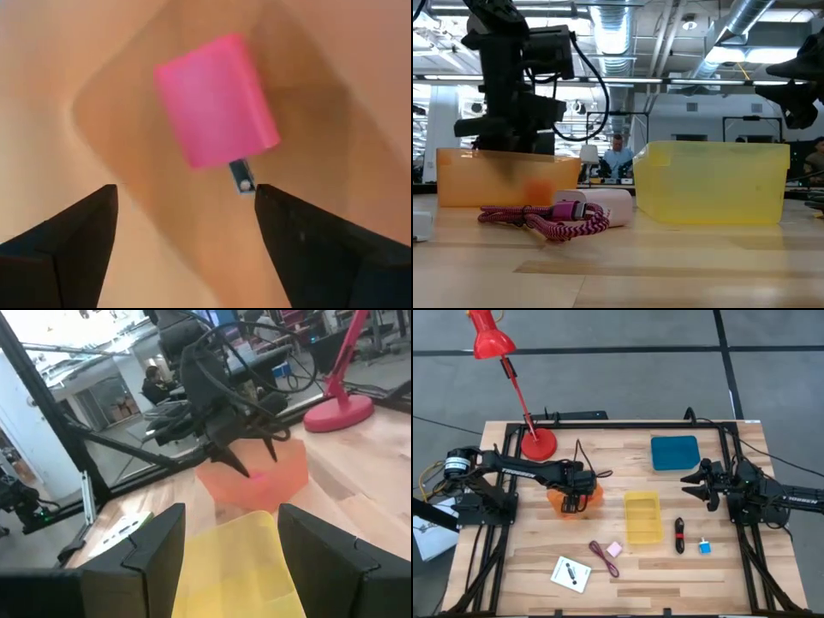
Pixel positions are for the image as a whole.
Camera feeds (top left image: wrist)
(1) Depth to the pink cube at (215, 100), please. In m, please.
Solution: 0.099
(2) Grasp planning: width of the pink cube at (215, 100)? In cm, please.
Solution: 3.2
